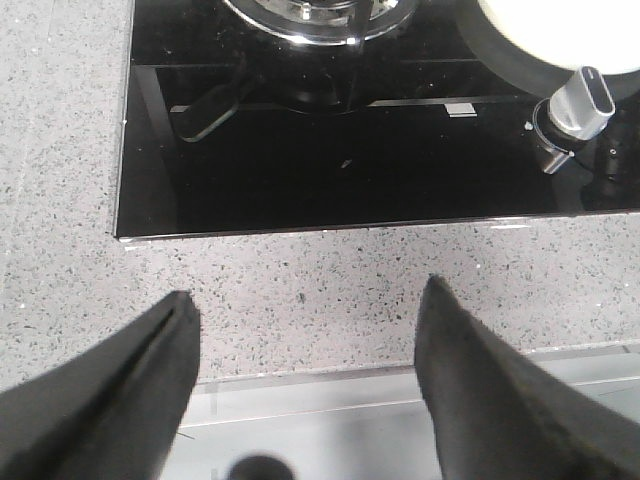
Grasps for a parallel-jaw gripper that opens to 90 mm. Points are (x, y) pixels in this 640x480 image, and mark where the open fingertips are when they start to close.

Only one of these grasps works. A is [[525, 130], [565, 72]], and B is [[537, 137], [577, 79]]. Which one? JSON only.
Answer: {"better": "B", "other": "slips"}

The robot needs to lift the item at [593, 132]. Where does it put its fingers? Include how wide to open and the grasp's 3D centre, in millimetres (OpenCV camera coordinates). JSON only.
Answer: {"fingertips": [[519, 105], [616, 126]], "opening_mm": 71, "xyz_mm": [179, -74, 359]}

